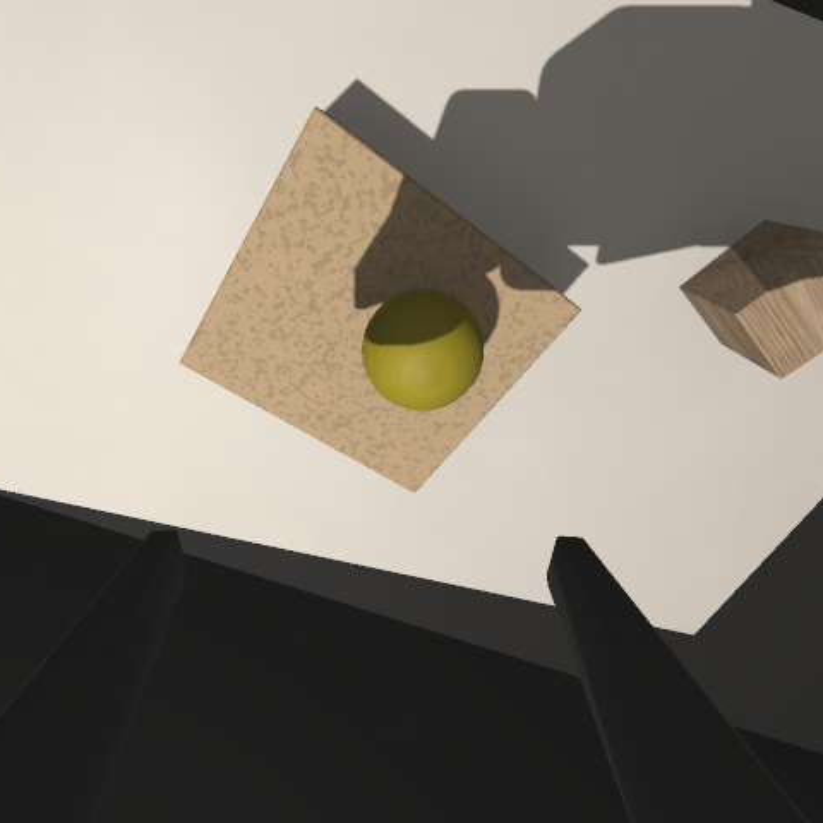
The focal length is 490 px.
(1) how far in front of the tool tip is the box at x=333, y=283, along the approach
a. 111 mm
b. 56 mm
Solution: a. 111 mm
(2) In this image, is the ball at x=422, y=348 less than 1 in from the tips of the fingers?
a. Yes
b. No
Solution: b. No
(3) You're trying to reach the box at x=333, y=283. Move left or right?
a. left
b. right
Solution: a. left
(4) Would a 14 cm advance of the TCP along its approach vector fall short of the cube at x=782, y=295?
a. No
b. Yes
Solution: a. No
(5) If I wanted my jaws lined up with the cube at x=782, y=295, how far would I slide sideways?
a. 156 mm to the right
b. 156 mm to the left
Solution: a. 156 mm to the right
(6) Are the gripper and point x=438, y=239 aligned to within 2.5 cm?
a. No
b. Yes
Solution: a. No
